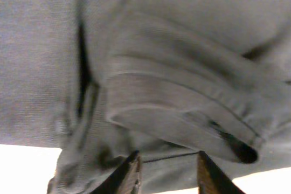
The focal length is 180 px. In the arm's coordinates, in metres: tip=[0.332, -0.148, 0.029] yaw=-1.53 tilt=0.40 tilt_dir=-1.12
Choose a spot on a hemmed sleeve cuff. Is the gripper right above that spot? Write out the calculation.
Hemmed sleeve cuff: at (235, 124)
Spot straight below the gripper: (149, 125)
Error right in the picture ≈ 0.086 m
Error up in the picture ≈ -0.013 m
Picture right, in the arm's axes = (cos(yaw), sin(yaw)) = (cos(-1.53), sin(-1.53)) = (0.041, -0.999)
Picture up, in the arm's axes = (-sin(yaw), cos(yaw)) = (0.999, 0.041)
Move = error right × picture right + error up × picture up = 0.086 × (0.041, -0.999) + (-0.013) × (0.999, 0.041) = (-0.009, -0.086) m
New position = tip + move = (0.332, -0.148) + (-0.009, -0.086) = (0.323, -0.234) m
Distance to move = √((-0.009)² + (-0.086)²) = 0.086 m
Lined up (within 0.02 m)? 0.086 ≥ 0.02, so no
